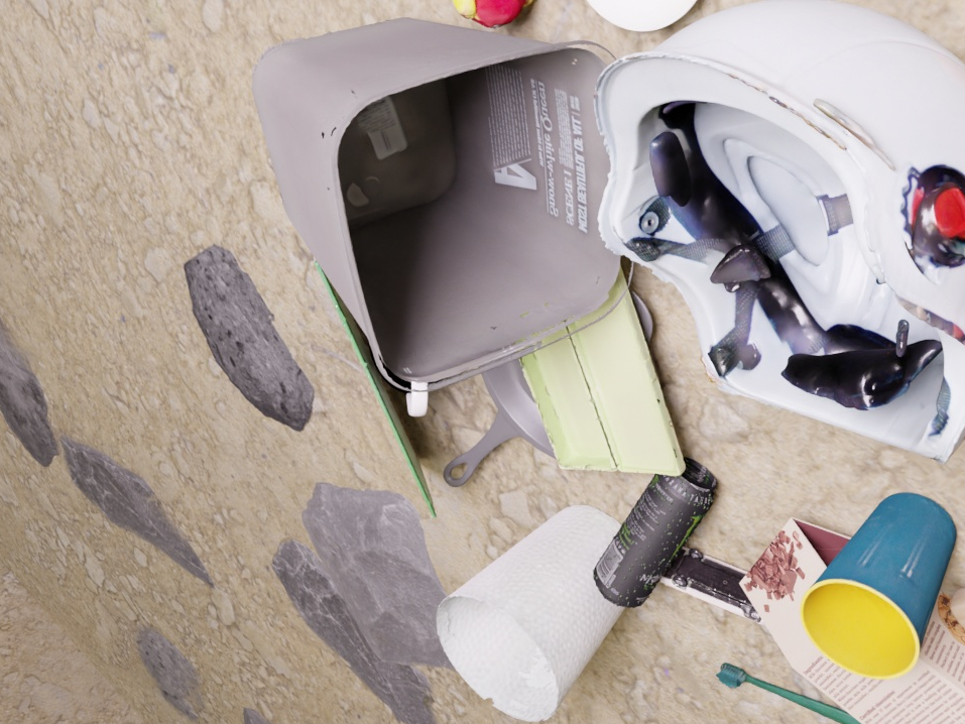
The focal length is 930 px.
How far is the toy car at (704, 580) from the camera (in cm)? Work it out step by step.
Edges: (662, 577), (760, 619)
Physical size ~ 9.2 cm
Size in pixels = sqrt((760 - 662)**2 + (619 - 577)**2) = 107 px
Depth = focal length * physical size / size in pixels = 930 * 9.2 / 107 = 80.0 cm
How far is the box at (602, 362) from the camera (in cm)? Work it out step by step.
Edges: (619, 277), (679, 475)
Physical size ~ 16.6 cm
Size in pixels = sqrt((679 - 619)**2 + (475 - 277)**2) = 207 px
Depth = focal length * physical size / size in pixels = 930 * 16.6 / 207 = 74.6 cm
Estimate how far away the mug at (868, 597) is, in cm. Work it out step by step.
Edges: (906, 493), (847, 671)
Physical size ~ 12.8 cm
Size in pixels = sqrt((906 - 847)**2 + (671 - 493)**2) = 188 px
Depth = focal length * physical size / size in pixels = 930 * 12.8 / 188 = 63.3 cm
